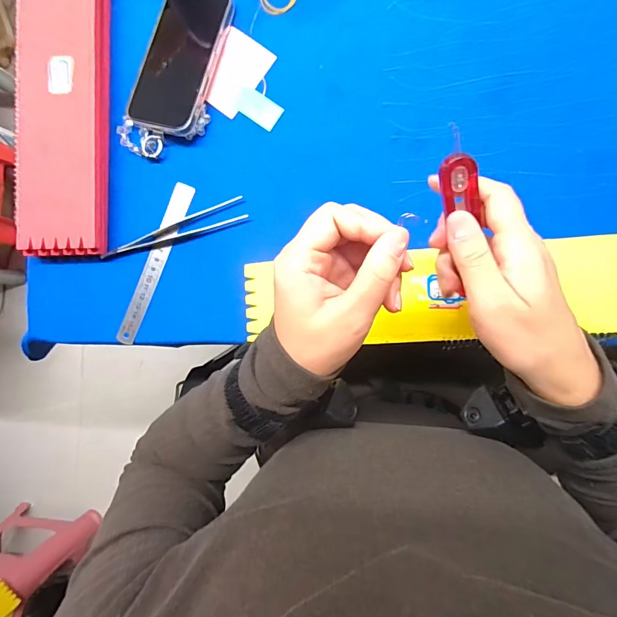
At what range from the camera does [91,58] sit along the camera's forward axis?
14.32 inches

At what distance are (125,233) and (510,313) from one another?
14.45 inches

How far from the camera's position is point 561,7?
13.05 inches

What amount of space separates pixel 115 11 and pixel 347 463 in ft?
1.651

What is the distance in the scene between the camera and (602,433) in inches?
9.33

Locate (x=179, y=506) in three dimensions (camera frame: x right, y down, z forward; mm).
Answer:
(-93, 141, 277)

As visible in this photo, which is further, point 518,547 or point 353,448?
point 353,448

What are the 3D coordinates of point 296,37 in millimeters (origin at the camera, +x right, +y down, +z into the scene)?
(-12, -270, 363)

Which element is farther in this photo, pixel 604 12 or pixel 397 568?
pixel 604 12

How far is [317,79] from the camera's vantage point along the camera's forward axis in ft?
1.176

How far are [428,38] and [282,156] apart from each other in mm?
177

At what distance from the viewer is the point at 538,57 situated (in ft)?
1.095

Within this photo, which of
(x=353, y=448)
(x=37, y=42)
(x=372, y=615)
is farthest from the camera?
(x=37, y=42)

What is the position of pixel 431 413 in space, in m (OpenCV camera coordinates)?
(0.132, 0.112, 0.411)

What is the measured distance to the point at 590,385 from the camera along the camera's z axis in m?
0.220

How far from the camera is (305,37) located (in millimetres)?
361

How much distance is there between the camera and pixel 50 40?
36.7 cm

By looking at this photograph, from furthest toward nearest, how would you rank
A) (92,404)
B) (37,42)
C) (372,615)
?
1. (92,404)
2. (37,42)
3. (372,615)

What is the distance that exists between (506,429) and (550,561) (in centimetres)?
8.9

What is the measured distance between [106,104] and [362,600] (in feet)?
1.529

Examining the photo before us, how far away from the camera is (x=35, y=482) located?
1.215m

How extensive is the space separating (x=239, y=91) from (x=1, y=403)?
1327 millimetres
